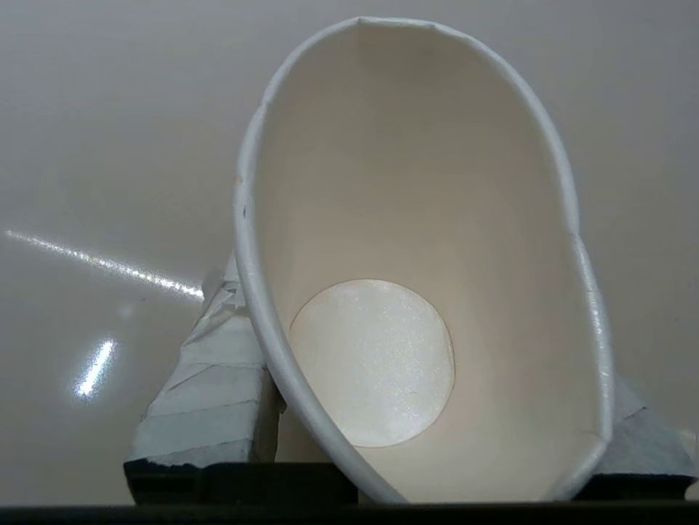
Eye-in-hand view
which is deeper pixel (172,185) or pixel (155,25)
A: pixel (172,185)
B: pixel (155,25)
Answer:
B
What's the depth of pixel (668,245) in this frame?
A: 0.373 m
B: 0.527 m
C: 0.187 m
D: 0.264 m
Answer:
C
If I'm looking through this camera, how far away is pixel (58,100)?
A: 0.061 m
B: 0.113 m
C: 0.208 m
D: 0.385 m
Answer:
C
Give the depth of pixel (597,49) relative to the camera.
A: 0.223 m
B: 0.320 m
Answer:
A
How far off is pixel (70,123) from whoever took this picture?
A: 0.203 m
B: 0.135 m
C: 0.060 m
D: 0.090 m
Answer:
A
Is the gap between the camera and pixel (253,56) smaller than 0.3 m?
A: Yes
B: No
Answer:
A
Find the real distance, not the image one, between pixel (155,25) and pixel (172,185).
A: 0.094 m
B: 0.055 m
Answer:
A
